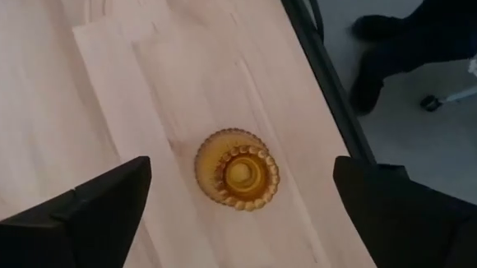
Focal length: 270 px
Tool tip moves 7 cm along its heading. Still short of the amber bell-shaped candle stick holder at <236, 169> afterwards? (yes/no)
no
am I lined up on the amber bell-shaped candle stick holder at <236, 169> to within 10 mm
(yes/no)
no
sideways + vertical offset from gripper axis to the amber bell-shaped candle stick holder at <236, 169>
0.1 cm left, 2.5 cm down
